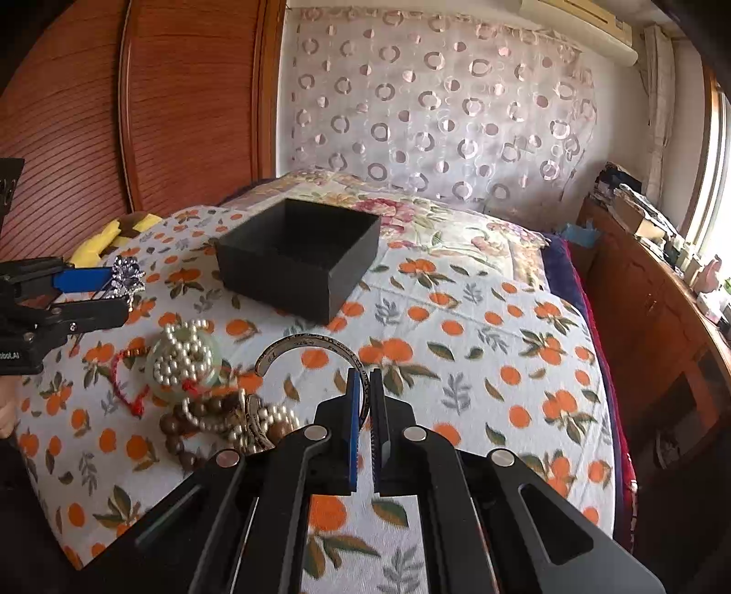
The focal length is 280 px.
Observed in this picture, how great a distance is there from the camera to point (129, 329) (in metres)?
0.214

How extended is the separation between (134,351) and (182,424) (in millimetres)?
105

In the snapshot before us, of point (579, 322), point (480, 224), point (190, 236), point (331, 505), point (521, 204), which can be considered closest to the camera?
point (331, 505)

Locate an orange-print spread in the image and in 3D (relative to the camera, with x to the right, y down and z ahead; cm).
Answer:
(480,366), at (10.0, 5.0, 22.5)

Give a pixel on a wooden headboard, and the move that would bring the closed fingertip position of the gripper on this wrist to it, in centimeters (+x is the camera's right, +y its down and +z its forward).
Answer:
(183, 105), offset (-66.6, -78.3, 54.0)

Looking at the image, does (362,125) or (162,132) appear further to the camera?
(362,125)

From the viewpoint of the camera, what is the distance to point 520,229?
1.199 metres

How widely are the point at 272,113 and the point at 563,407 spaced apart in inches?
97.60

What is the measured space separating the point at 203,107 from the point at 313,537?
1.275 meters

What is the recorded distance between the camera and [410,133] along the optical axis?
5.657ft

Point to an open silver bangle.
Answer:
[312, 342]

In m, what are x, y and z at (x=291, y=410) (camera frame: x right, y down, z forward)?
(-0.049, 0.069, 0.177)

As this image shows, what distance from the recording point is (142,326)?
22.0 centimetres

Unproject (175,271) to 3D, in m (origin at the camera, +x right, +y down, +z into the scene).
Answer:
(-0.232, -0.045, 0.289)

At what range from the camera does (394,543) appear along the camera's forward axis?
11.9 centimetres

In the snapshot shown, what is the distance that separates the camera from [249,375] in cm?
20.0

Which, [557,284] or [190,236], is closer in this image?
[190,236]

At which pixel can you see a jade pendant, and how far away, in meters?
(216, 361), 0.197 meters

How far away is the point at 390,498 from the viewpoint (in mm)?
142

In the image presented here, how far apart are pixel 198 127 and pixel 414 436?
4.046ft

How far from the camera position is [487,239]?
104.9 centimetres
